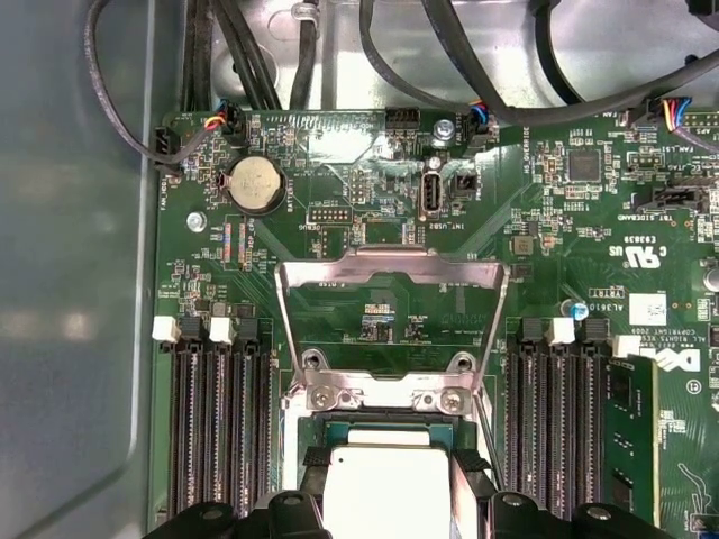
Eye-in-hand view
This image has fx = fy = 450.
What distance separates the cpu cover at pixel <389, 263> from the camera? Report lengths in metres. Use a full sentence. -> From the viewpoint of this photo, the cpu cover at pixel <389, 263> is 0.114 metres away.
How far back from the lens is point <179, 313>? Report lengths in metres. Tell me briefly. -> Point <179, 313> sits 0.171 metres from the camera.
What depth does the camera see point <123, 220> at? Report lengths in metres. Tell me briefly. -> The scene depth at point <123, 220> is 0.156 metres.
